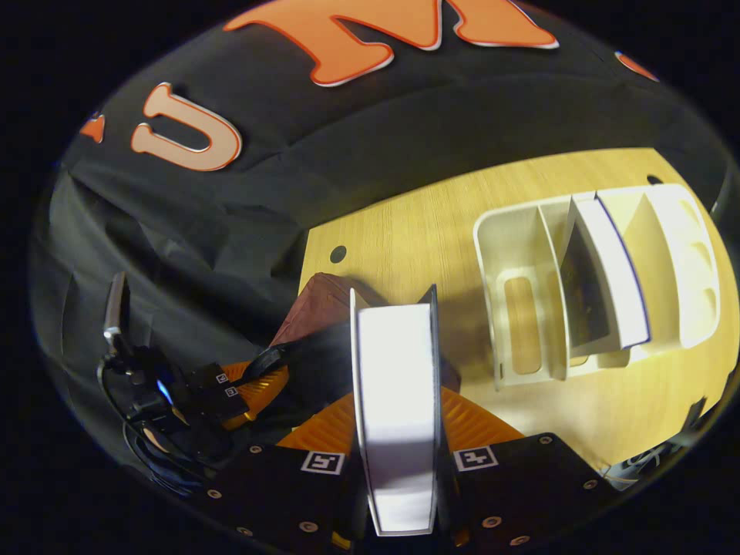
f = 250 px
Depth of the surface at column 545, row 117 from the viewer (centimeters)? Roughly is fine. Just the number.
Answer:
28
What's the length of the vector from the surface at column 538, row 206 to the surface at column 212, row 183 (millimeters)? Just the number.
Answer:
678
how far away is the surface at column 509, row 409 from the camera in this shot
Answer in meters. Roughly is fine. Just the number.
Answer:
0.31
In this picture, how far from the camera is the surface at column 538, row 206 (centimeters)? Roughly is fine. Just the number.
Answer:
23
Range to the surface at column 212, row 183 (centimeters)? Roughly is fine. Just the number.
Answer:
50
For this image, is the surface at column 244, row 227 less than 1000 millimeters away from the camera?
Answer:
Yes.
